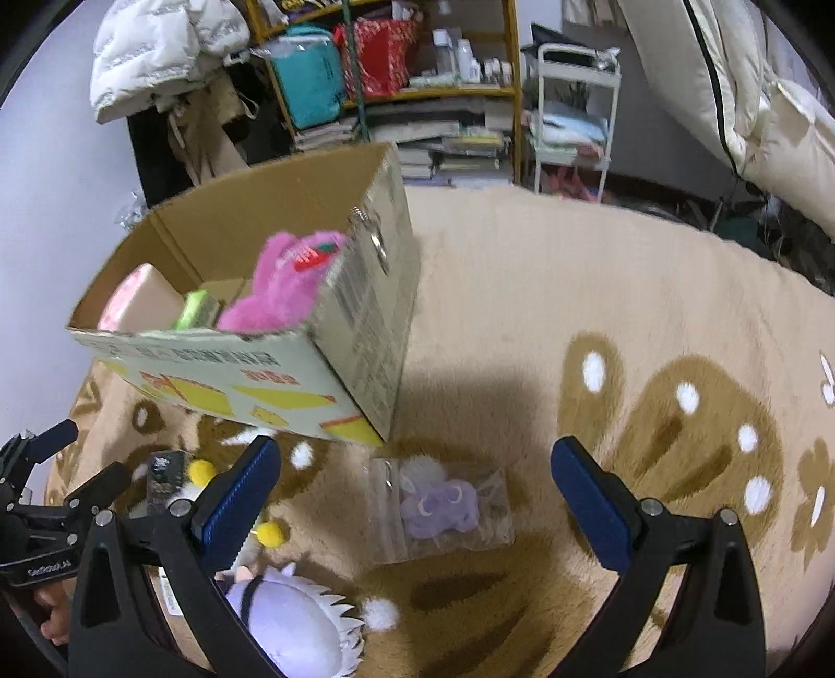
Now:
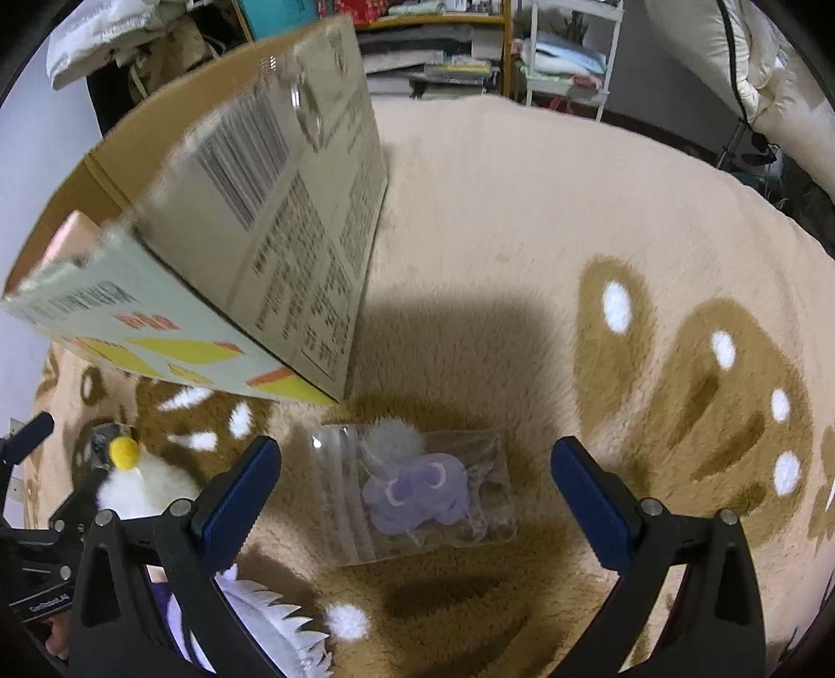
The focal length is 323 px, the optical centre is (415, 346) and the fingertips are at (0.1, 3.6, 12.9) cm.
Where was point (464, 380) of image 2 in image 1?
[476, 429]
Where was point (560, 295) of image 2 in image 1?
[550, 364]
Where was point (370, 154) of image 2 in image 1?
[408, 255]
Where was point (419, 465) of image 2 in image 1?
[442, 487]
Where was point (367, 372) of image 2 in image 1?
[405, 422]
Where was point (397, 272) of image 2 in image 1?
[427, 348]
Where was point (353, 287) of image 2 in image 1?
[396, 360]
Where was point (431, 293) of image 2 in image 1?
[452, 364]
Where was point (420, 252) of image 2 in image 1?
[445, 333]
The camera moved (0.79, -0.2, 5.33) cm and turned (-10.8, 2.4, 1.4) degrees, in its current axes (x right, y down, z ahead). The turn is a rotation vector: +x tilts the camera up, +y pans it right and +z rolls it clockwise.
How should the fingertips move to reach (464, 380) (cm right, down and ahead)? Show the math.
In image 1: (476, 429)
Lens distortion: too large to triangulate
Estimated depth ~ 13.5 cm
Right of the camera = (x - centre x) * depth / focal length = (464 - 415) * 13.5 / 323 = 2.0 cm
Down from the camera = (y - centre y) * depth / focal length = (380 - 346) * 13.5 / 323 = 1.4 cm
Offset = (right, down, depth) - fingertips = (2.0, 1.4, 13.5) - (0.1, 3.6, 12.9) = (1.9, -2.2, 0.6) cm
Between the fingers? no
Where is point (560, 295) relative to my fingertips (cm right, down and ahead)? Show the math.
In image 1: (550, 364)
Lens distortion: small
Without the rotation = (550, 364) rotated by (10.8, -2.4, -1.4) degrees = (535, 300)
Parallax in x = 535 - 560 = -25 px
Pixels from centre = 535 - 415 = 120 px
Depth = (focal length * move right - pixels from centre * move ahead) / parallax = (323 * 0.79 - 120 * 5.33) / (-25) = (255.17 - 639.6) / (-25) = -384.43 / (-25) = 15.4 cm
Right of the camera ~ 7.5 cm
Down from the camera ~ -2.6 cm
Offset = (right, down, depth) - fingertips = (7.5, -2.6, 15.4) - (0.1, 3.6, 12.9) = (7.4, -6.2, 2.5) cm
Between the fingers? no
